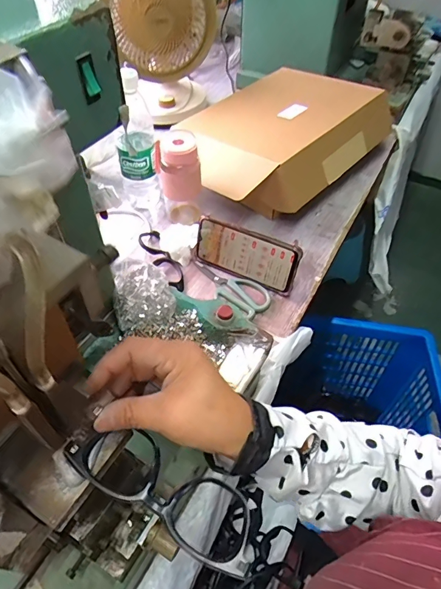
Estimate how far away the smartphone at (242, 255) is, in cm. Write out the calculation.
Edges: (197, 239), (296, 273)
Physical span parallel to the image plane: about 16.0 cm
Span in pixels = sqrt((296 - 197)^2 + (273 - 239)^2) = 105 px
Focal length: about 410 px
Depth = focal length * physical span / span in pixels = 410 * 16.0 / 105 = 62.5 cm
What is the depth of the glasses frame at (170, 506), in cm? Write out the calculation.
Edges: (70, 438), (245, 547)
Physical span parallel to the image plane: about 14.0 cm
Span in pixels = sqrt((245 - 70)^2 + (547 - 438)^2) = 206 px
Depth = focal length * physical span / span in pixels = 410 * 14.0 / 206 = 27.9 cm
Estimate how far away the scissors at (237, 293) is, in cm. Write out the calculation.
Edges: (195, 260), (263, 312)
Physical span parallel to the image plane: about 13.3 cm
Span in pixels = sqrt((263 - 195)^2 + (312 - 260)^2) = 86 px
Depth = focal length * physical span / span in pixels = 410 * 13.3 / 86 = 63.4 cm
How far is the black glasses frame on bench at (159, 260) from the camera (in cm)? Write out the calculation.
Edges: (144, 232), (183, 291)
Physical span parallel to the image plane: about 11.5 cm
Span in pixels = sqrt((183 - 144)^2 + (291 - 232)^2) = 71 px
Depth = focal length * physical span / span in pixels = 410 * 11.5 / 71 = 66.4 cm
